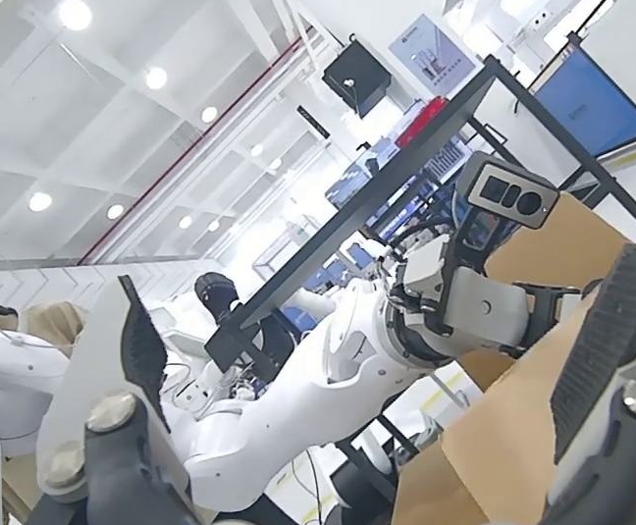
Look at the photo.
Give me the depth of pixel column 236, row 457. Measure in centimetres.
approx. 51.0 cm

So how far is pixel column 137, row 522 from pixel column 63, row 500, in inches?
approx. 0.8 in

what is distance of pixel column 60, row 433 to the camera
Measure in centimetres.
approx. 9.1 cm

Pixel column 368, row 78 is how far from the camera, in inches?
approx. 141.8 in

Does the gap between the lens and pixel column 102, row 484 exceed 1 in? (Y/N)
Y

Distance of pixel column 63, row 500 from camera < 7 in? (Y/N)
Y

